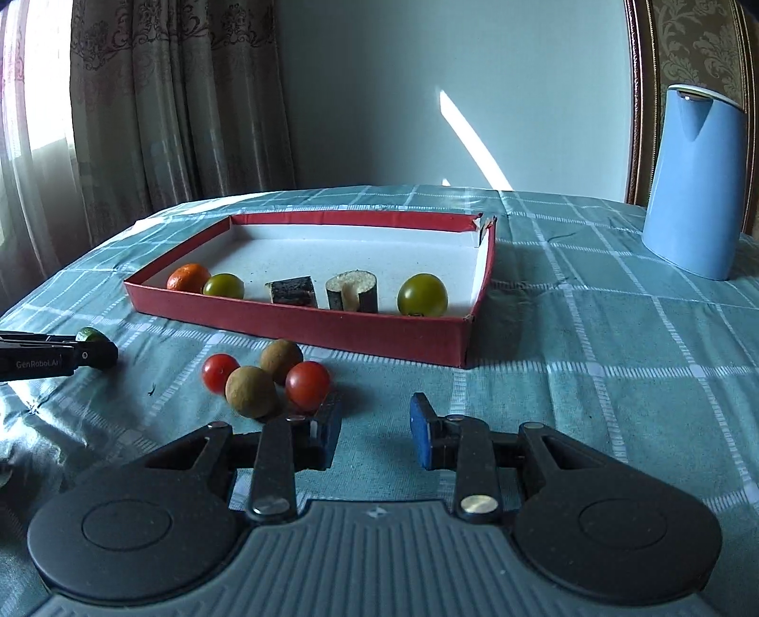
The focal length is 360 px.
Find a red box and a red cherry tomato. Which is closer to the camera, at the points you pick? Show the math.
Red box: pixel (264, 247), depth: about 39.5 cm
Red cherry tomato: pixel (307, 384), depth: about 18.0 cm
Comparison: 18.0 < 39.5
Closer to the camera: red cherry tomato
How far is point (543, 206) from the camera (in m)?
0.49
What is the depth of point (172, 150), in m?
0.84
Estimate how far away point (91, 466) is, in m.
0.14
